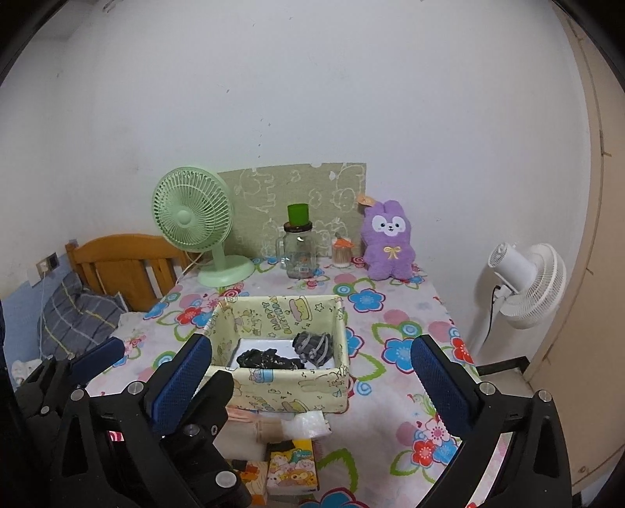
range to the folded cloths located at (270, 424): 24.0 cm
the surface at (366, 90) depth estimate: 51.2 cm
nearer item, the surface at (446, 267) vs the surface at (414, 295): The surface at (414, 295)
the surface at (413, 463) or the surface at (366, 252) farther away: The surface at (366, 252)
